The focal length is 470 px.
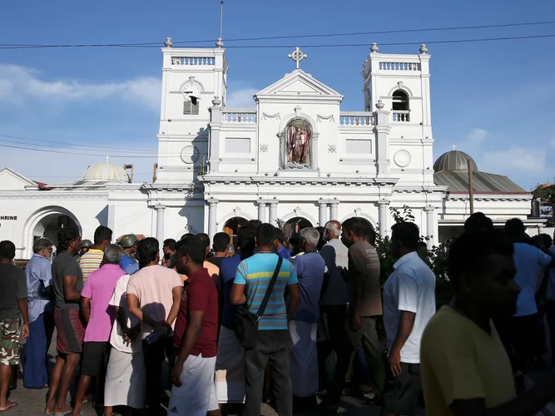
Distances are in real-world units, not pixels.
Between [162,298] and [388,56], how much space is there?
91.3 ft

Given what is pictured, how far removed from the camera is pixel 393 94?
30100mm

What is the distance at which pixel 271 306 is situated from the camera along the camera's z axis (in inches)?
194

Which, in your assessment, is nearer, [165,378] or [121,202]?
[165,378]

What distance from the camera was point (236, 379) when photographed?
18.4ft

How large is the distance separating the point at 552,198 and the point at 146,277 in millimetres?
37459

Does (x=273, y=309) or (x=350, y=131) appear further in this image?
(x=350, y=131)

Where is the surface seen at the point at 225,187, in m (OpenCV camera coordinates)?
(-2.85, -1.13, 26.09)

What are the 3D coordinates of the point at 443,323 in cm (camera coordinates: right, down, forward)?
(70, 48, 196)

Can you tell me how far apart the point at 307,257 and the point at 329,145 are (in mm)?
21559

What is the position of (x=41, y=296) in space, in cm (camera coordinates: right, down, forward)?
(-349, 131, 703)

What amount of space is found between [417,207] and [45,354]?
80.7ft

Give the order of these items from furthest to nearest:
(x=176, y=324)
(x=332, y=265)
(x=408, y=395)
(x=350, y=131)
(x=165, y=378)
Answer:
(x=350, y=131), (x=165, y=378), (x=332, y=265), (x=176, y=324), (x=408, y=395)

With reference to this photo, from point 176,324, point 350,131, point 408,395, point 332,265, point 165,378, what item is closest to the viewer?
point 408,395

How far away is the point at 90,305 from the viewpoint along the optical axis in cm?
582

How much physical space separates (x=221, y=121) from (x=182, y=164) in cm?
390

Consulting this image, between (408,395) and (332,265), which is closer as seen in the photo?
(408,395)

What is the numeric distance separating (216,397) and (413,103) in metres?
27.4

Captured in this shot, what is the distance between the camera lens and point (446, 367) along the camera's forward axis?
1868 mm

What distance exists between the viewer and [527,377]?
695 cm

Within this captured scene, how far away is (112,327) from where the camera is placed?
558cm

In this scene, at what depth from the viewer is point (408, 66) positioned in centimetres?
2994

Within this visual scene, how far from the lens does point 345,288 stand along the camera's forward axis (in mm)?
6024
